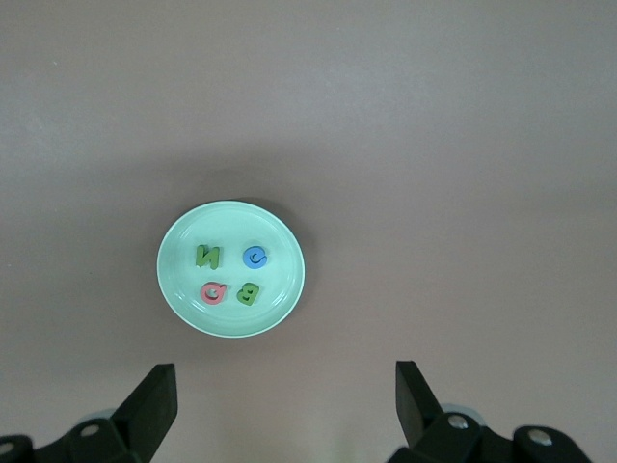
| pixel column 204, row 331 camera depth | 20.7 inches |
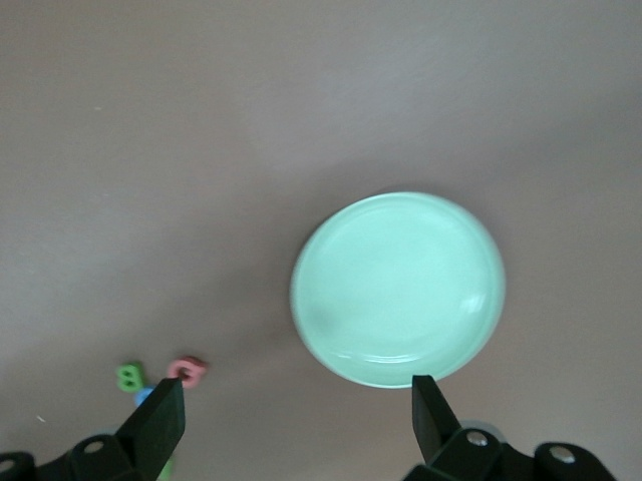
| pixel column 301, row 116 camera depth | 14.2 inches |
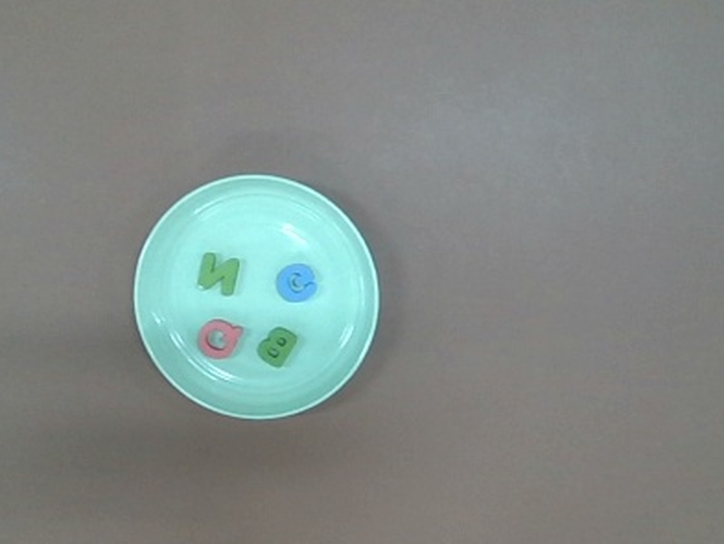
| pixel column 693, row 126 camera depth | 23.1 inches |
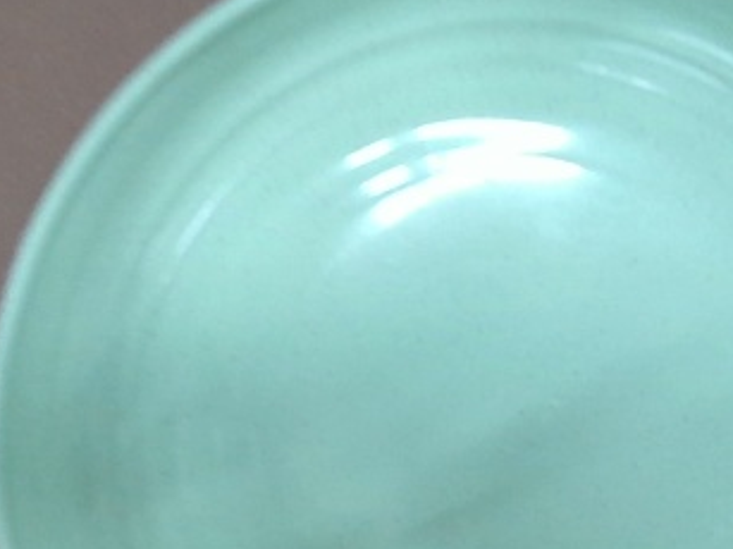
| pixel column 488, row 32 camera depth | 7.1 inches |
